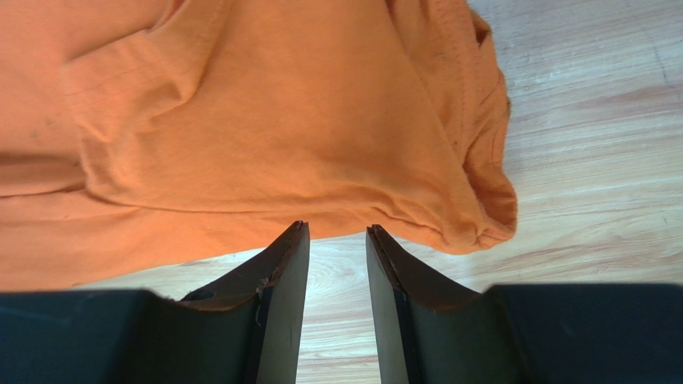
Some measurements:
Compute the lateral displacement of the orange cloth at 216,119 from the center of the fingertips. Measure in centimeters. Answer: 6 cm to the left
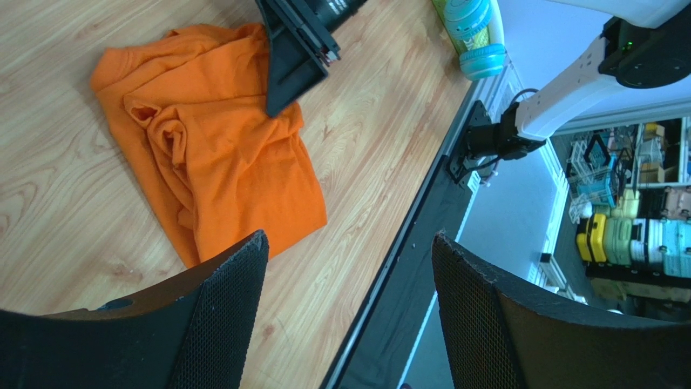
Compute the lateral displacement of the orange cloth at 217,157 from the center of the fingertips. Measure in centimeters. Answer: 13 cm to the left
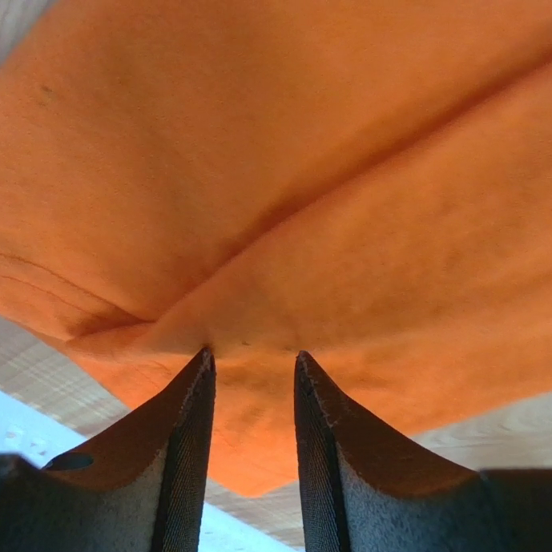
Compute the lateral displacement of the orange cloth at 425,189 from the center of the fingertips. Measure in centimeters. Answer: 4 cm to the right
